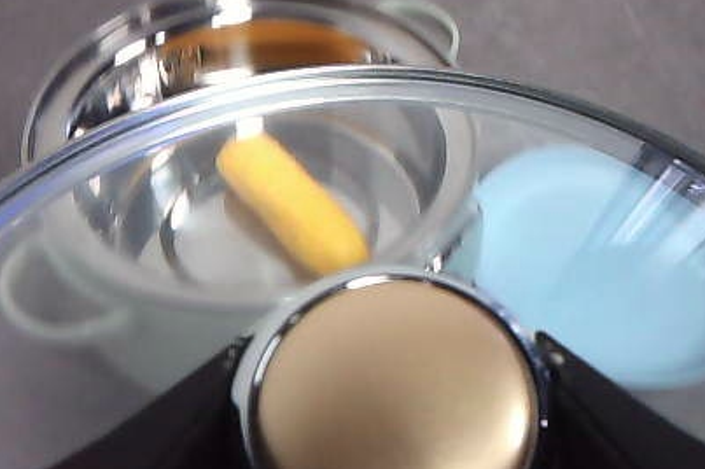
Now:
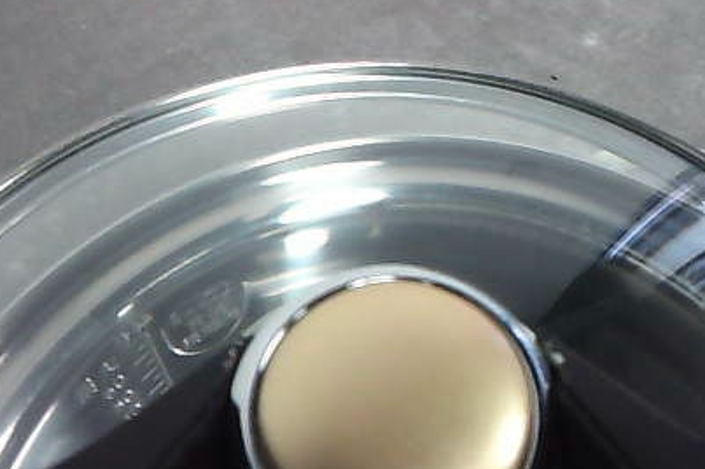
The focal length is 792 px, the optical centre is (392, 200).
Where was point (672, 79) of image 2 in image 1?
[480, 4]
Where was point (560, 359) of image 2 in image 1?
on the gripper
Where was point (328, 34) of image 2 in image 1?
out of view
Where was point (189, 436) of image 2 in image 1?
on the gripper
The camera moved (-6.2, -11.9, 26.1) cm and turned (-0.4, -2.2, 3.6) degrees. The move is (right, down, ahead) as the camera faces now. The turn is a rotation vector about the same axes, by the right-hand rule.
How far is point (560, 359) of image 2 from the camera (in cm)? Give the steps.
In image 1: it moves with the camera, so can't triangulate
Depth ≈ 11.9 cm
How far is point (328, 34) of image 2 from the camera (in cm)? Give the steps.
In image 1: out of view, so can't triangulate
Depth ≈ 48.4 cm
